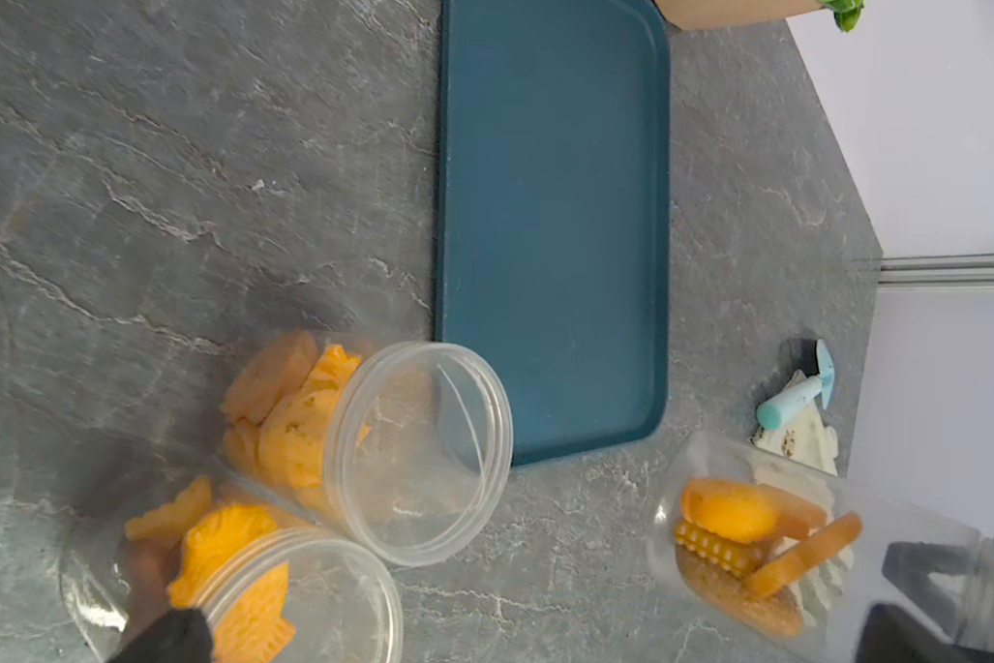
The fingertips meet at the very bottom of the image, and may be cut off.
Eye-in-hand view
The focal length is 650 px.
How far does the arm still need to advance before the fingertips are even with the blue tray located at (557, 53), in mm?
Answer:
approx. 373 millimeters
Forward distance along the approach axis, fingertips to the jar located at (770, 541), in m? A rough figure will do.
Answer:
approx. 0.10 meters
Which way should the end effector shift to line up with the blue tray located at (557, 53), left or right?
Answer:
right
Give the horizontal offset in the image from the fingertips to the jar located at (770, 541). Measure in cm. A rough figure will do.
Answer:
right: 9 centimeters
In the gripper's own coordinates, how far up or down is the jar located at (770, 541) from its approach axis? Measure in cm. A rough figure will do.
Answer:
down: 9 centimeters
